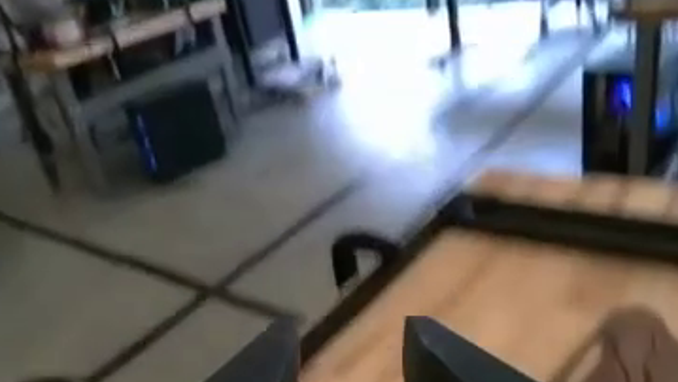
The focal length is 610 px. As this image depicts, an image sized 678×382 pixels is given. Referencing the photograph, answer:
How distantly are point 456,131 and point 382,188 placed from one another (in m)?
0.771

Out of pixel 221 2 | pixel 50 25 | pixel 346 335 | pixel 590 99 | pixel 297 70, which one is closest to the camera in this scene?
pixel 346 335

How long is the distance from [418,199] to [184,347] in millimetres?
1313

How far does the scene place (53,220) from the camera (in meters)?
3.523

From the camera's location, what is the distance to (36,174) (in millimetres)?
4293

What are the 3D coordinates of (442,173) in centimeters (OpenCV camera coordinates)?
(51.8, -8.5, 314.6)

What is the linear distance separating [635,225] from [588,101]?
213.7 centimetres

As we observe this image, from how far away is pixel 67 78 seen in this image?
3.345 m

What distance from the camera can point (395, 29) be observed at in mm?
5345

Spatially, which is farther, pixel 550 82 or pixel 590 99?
pixel 550 82

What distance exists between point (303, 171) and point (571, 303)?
2907 mm

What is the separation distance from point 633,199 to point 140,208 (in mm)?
3054

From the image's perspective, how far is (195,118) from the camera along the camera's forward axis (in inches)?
147.33

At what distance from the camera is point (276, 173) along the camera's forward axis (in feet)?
11.655

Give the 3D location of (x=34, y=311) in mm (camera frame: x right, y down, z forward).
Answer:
(-1349, 530, 2592)

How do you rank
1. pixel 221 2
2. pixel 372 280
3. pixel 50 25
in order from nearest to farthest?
1. pixel 372 280
2. pixel 50 25
3. pixel 221 2

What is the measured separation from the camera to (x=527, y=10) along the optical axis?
16.435 feet

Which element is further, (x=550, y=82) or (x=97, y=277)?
(x=550, y=82)

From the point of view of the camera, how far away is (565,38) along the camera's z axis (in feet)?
16.263

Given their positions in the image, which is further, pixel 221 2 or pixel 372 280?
pixel 221 2

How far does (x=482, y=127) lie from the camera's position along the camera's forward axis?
361.2 centimetres

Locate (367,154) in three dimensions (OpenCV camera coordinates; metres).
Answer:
(0.157, -0.206, 3.573)

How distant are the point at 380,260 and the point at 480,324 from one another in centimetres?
16.1
